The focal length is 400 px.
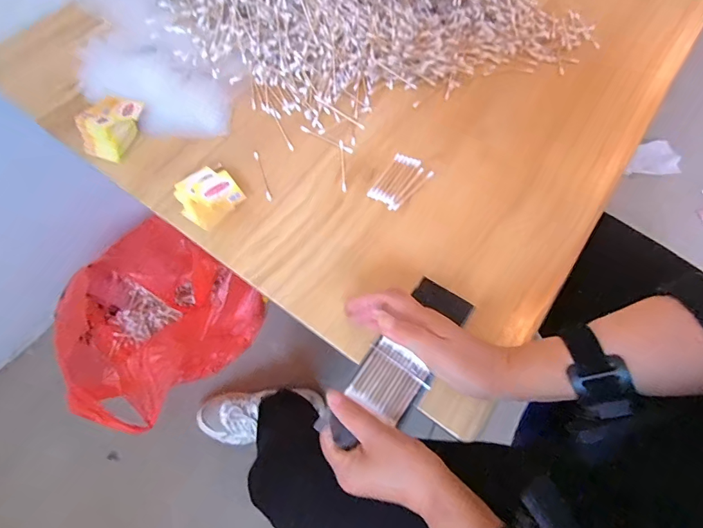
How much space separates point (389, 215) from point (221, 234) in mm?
183

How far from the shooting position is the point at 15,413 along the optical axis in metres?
0.854

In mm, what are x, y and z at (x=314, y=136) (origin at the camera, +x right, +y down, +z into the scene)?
(-46, -157, 489)

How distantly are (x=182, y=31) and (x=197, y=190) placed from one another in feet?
0.887

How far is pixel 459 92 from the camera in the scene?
51.7 cm

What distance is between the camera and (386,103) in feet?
1.687

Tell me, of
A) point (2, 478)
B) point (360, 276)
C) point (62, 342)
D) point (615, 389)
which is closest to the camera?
point (615, 389)

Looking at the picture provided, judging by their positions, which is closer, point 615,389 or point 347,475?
point 615,389

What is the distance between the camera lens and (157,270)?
0.902 m

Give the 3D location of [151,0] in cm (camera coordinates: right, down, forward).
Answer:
(-28.5, -37.5, 56.5)

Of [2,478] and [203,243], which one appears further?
[2,478]

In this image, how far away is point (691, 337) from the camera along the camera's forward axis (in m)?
0.248

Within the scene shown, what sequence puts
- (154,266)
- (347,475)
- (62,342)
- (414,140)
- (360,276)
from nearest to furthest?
(347,475) → (360,276) → (414,140) → (62,342) → (154,266)

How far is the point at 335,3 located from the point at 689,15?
2.028ft

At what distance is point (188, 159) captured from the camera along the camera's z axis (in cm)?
46.2

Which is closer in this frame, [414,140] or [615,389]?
[615,389]

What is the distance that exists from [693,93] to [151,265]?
1694mm

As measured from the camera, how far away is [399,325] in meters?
0.306

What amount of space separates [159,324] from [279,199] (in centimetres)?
50.7

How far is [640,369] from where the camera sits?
0.263 meters

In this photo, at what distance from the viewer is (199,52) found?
1.741ft

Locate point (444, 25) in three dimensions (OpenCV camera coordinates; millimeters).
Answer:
(128, -330, 548)

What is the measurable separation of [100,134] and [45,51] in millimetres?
172
